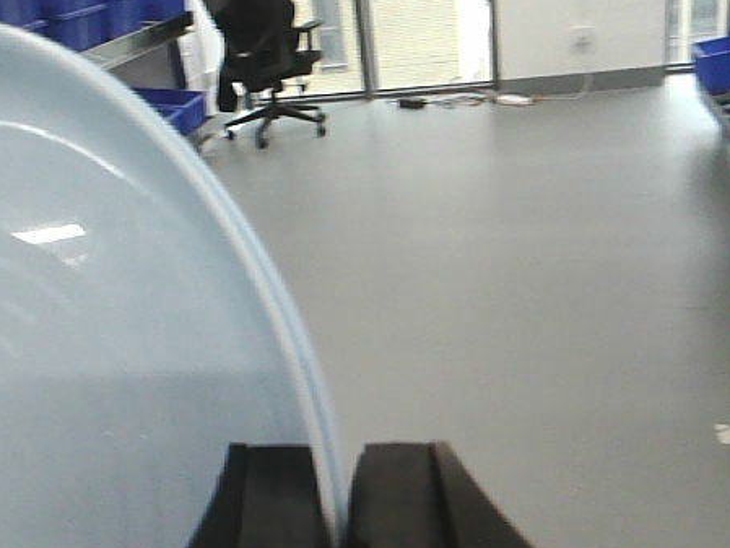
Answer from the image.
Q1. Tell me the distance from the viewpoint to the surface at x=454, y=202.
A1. 320.1cm

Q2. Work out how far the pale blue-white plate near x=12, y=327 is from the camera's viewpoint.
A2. 19.1cm

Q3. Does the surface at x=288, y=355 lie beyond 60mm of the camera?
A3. Yes

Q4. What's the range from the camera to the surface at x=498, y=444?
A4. 174.0cm

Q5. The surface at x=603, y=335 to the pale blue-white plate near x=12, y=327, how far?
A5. 205.2cm

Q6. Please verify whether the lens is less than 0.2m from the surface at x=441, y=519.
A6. Yes

